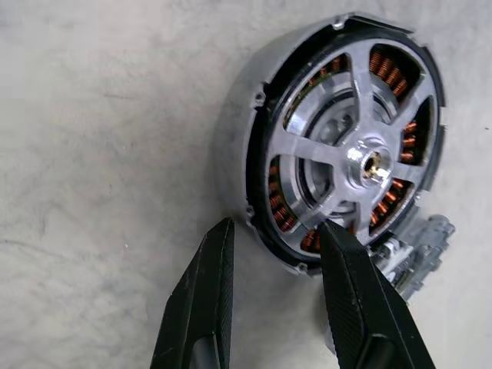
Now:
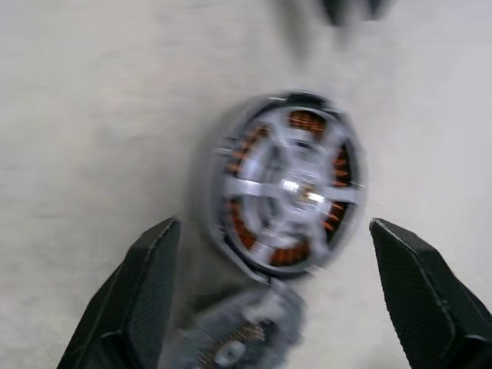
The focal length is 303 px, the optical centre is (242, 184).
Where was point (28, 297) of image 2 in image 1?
[102, 204]
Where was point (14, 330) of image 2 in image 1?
[90, 242]
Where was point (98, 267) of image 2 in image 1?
[180, 174]
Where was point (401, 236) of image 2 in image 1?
on the gripper
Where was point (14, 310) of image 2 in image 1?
[89, 219]
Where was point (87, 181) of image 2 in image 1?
[167, 59]
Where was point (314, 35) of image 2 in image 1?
out of view
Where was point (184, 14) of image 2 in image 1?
out of view
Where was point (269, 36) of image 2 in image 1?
out of view
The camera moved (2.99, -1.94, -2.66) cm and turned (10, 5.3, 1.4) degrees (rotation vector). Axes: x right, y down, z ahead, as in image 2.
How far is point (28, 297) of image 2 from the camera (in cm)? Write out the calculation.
In image 1: (102, 204)
Lens distortion: too large to triangulate
Depth ≈ 11.0 cm
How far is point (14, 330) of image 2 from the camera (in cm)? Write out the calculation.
In image 1: (90, 242)
Lens distortion: too large to triangulate
Depth ≈ 10.9 cm
